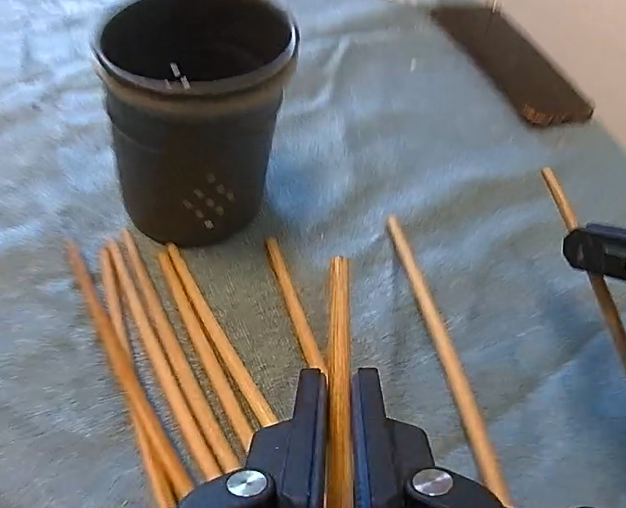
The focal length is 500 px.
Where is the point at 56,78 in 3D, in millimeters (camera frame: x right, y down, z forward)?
(-178, -120, 299)

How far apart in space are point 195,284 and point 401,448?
0.521 feet

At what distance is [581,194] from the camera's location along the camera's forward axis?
0.309 meters

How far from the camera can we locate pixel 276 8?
0.640 ft

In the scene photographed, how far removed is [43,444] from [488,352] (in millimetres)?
208

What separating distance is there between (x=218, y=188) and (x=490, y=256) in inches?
5.96

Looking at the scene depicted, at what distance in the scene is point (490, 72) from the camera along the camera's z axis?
36.6cm

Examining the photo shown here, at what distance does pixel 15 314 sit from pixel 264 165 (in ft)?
0.457

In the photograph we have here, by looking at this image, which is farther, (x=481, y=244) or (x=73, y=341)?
(x=481, y=244)

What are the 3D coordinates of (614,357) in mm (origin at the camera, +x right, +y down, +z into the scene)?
(166, 58, 238)

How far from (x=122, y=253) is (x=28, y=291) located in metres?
0.051

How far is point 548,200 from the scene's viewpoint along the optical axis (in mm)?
298

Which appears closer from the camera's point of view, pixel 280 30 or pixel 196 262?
pixel 280 30

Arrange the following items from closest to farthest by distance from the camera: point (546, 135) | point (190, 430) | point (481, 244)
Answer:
1. point (190, 430)
2. point (481, 244)
3. point (546, 135)

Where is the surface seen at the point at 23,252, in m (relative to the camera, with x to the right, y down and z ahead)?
(-0.147, -0.001, 0.224)

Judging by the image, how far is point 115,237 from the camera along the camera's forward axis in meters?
0.237

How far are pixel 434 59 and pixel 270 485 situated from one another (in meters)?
0.368

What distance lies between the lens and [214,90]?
16.3 cm

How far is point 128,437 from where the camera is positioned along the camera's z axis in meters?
0.186

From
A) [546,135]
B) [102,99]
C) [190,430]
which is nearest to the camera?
[190,430]

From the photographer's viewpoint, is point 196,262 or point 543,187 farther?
point 543,187

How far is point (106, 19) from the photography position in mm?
173

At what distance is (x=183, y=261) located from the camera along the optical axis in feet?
0.765
